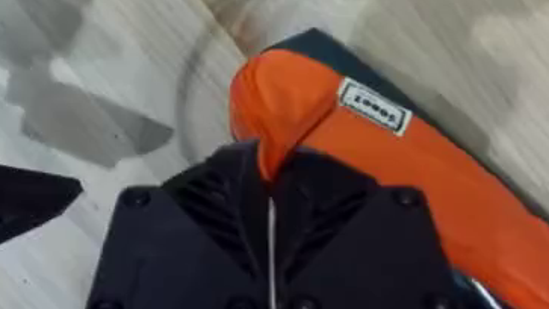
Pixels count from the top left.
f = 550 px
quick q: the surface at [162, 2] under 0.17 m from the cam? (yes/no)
No.

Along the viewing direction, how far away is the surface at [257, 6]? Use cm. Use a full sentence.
The depth of the surface at [257, 6] is 30.6 cm.

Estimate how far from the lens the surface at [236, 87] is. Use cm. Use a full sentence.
The surface at [236, 87] is at a depth of 25.8 cm.

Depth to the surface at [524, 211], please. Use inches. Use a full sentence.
The camera is separated from the surface at [524, 211] by 10.4 in.

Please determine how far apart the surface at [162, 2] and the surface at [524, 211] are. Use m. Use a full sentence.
A string stretched from the surface at [162, 2] to the surface at [524, 211] would measure 0.220 m.

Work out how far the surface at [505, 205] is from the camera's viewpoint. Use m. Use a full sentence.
Looking through the camera, the surface at [505, 205] is about 0.257 m away.

